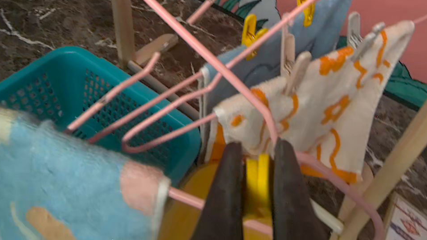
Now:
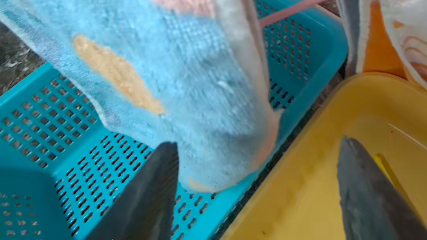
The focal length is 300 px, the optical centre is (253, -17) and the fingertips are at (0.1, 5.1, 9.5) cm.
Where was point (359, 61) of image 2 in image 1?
[208, 153]
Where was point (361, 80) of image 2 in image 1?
[207, 168]
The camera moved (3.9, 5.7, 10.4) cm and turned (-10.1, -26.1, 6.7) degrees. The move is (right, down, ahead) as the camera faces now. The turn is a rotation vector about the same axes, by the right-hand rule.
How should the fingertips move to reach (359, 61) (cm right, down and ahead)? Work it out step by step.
Match in image 1: (208, 153)
Lens distortion: small, but non-square pixels can throw off triangulation
Estimated depth ≈ 26.6 cm
Right of the camera ≈ 9.5 cm
Down from the camera ≈ 6.4 cm
From the fingertips = (right, down, depth) - fingertips = (9.5, 6.4, 26.6) - (0.1, 5.1, 9.5) = (9.4, 1.3, 17.1) cm
Between the fingers? no
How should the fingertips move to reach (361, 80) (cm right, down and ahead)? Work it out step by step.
Match in image 1: (207, 168)
Lens distortion: small, but non-square pixels can throw off triangulation
Estimated depth ≈ 28.5 cm
Right of the camera ≈ 10.3 cm
Down from the camera ≈ 8.6 cm
From the fingertips = (right, down, depth) - fingertips = (10.3, 8.6, 28.5) - (0.1, 5.1, 9.5) = (10.2, 3.5, 19.0) cm
Between the fingers? no
